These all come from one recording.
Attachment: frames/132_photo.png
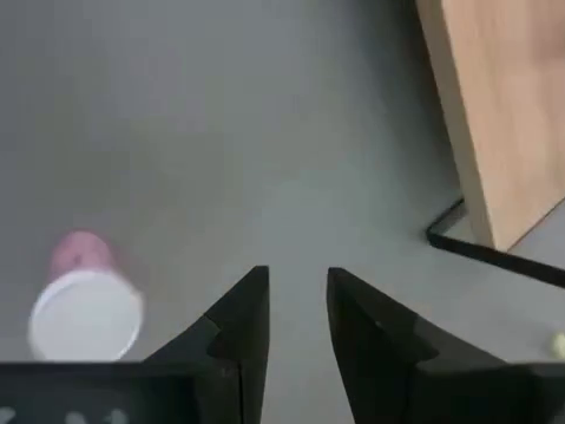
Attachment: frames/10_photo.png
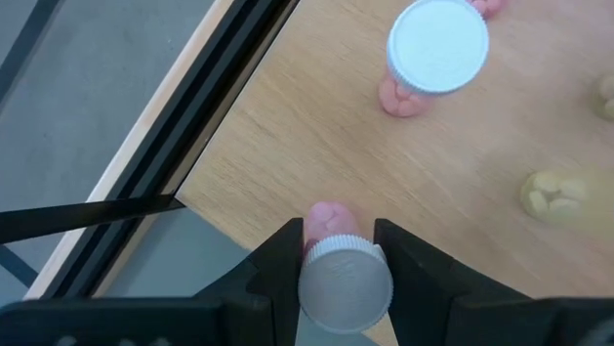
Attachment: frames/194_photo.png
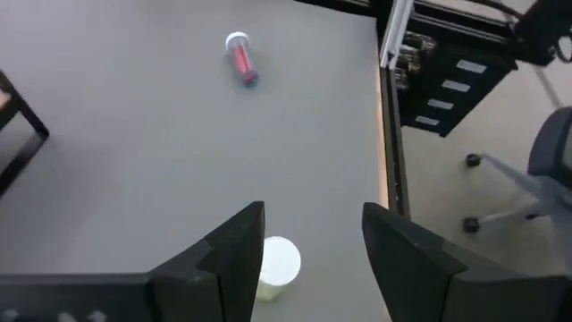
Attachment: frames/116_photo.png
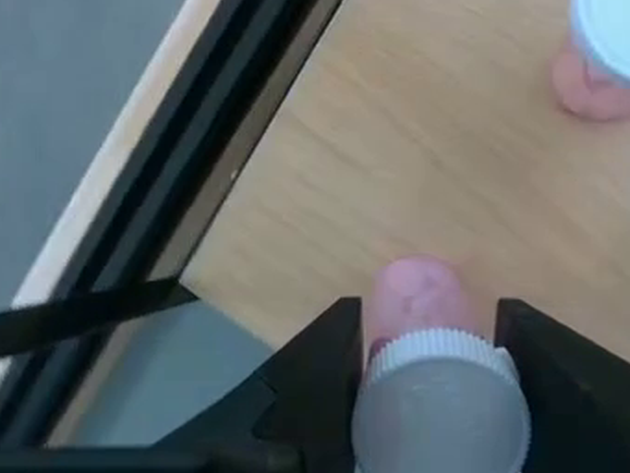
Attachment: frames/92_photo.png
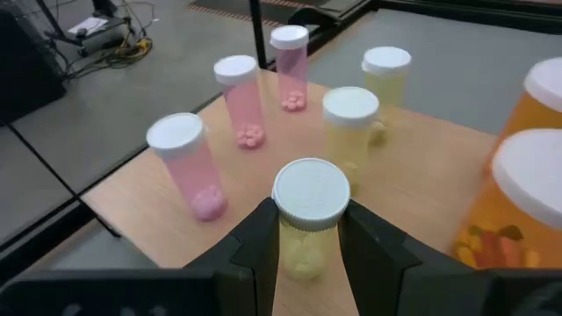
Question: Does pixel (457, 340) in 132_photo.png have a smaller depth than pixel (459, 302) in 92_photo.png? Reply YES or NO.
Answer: NO

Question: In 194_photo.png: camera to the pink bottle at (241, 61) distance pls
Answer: 28.0 centimetres

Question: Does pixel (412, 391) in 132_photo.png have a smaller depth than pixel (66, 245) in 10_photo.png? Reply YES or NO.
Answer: YES

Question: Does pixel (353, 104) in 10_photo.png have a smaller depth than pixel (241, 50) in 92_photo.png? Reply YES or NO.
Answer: YES

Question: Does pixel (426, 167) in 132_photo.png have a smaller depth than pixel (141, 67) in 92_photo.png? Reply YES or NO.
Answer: YES

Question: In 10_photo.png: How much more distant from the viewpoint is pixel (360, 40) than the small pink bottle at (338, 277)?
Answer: 7.8 centimetres

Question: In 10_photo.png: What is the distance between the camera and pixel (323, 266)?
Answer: 8.0 centimetres

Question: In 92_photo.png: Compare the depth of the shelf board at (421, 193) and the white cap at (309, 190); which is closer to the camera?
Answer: The white cap

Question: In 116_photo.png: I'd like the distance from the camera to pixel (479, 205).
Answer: 16.0 centimetres

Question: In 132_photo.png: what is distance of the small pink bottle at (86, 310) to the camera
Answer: 9.2 centimetres

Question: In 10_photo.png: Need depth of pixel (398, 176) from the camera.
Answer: 16.2 centimetres

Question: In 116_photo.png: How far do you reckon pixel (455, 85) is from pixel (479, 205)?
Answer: 3.3 centimetres

